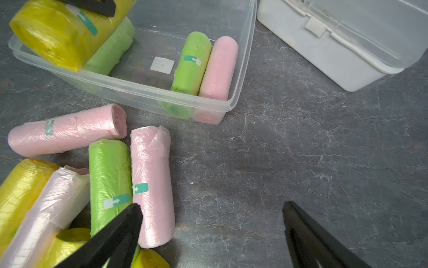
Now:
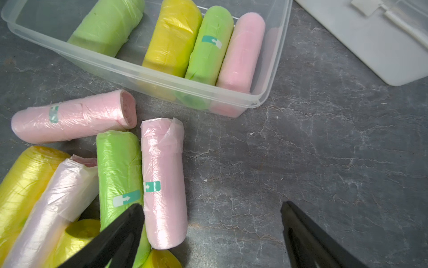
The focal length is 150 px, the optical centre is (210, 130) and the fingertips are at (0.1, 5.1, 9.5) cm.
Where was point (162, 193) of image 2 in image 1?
[150, 194]
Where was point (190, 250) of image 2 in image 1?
[178, 251]
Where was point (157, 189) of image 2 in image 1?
[145, 190]
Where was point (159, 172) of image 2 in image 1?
[147, 174]
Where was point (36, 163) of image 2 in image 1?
[30, 174]
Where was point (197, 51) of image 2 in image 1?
[180, 68]
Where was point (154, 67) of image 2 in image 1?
[143, 83]
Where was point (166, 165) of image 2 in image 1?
[154, 168]
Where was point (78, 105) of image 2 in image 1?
[73, 118]
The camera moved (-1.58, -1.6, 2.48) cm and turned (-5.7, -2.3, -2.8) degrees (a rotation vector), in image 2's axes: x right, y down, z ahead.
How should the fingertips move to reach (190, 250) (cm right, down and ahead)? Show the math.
Match in image 1: (178, 251)
Lens distortion: small
Without the rotation = (178, 251) rotated by (5.7, 2.3, 2.8) degrees = (181, 226)
Disparity in y = 226 − 250 = -24 px
Pixels from centre = 226 − 130 = 96 px
Depth = (focal length × move down − pixels from centre × move ahead) ÷ disparity = (150 × (-1.6) − 96 × 2.48) ÷ (-24) = (-240 − 238.08) ÷ (-24) = -478.08 ÷ (-24) = 19.9 cm
Right of the camera ≈ -2.8 cm
Down from the camera ≈ 14.9 cm
From the fingertips = (right, down, depth) − fingertips = (-2.8, 14.9, 19.9) − (0.1, 5.1, 9.5) = (-2.9, 9.8, 10.4) cm
Between the fingers? no
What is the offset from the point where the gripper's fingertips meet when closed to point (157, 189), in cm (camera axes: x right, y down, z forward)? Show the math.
Match in image 1: (145, 190)
Lens distortion: small
Without the rotation = (145, 190) rotated by (5.7, 2.3, 2.8) degrees = (152, 170)
Disparity in y = 170 − 189 = -19 px
Pixels from centre = 170 − 130 = 40 px
Depth = (focal length × move down − pixels from centre × move ahead) ÷ disparity = (150 × (-1.6) − 40 × 2.48) ÷ (-19) = (-240 − 99.2) ÷ (-19) = -339.2 ÷ (-19) = 17.9 cm
Right of the camera ≈ -6.3 cm
Down from the camera ≈ 6.6 cm
From the fingertips = (right, down, depth) − fingertips = (-6.3, 6.6, 17.9) − (0.1, 5.1, 9.5) = (-6.4, 1.5, 8.4) cm
Between the fingers? no
